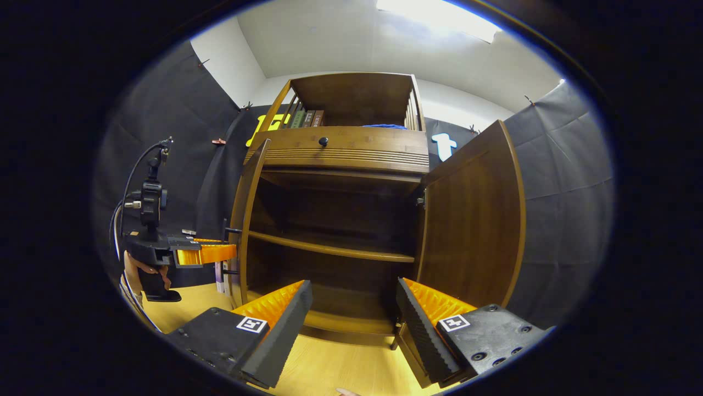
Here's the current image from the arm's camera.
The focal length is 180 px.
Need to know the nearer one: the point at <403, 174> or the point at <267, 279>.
the point at <403, 174>
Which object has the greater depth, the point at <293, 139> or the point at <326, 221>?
the point at <326, 221>
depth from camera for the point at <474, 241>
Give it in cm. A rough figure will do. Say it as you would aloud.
twenty centimetres
